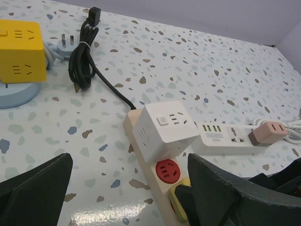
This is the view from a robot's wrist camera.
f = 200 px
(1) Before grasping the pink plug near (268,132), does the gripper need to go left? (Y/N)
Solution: N
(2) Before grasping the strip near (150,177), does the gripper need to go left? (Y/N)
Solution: N
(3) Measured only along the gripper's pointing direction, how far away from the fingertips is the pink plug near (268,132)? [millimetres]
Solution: 130mm
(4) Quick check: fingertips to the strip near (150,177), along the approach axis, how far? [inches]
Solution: 2.0in
